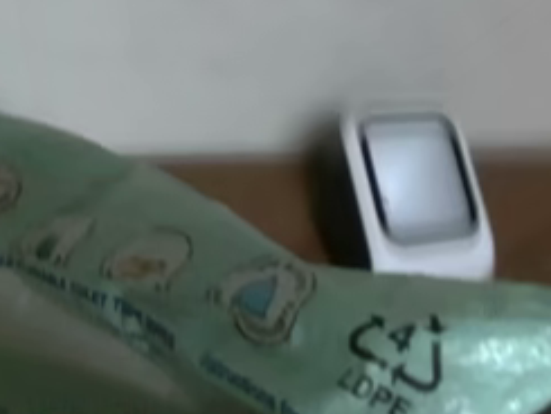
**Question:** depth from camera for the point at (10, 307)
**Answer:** 4.0 in.

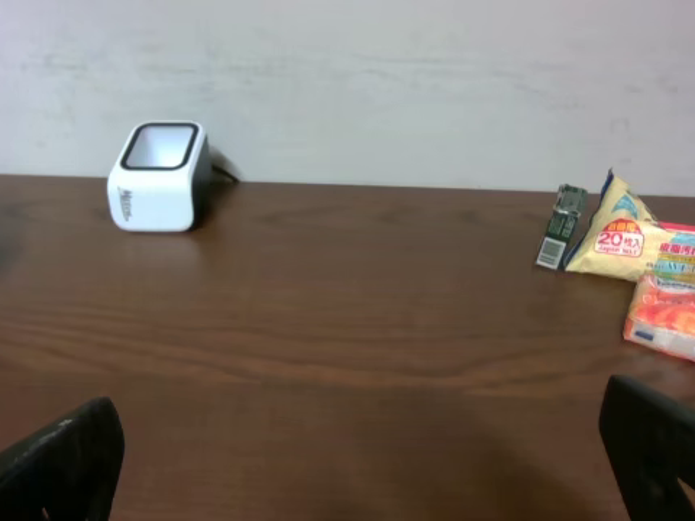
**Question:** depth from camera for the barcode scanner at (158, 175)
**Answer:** 18.2 in.

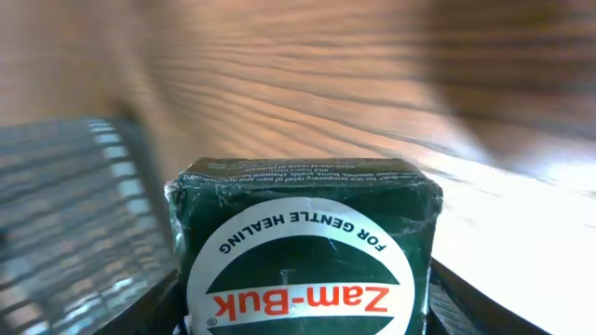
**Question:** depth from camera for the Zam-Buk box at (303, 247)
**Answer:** 2.7 in.

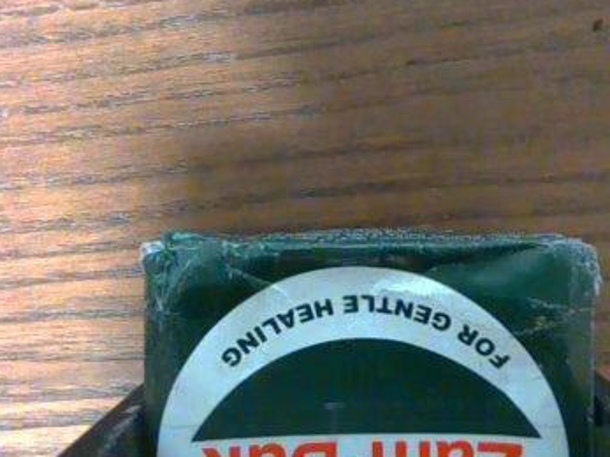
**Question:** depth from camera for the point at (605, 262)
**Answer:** 3.8 in.

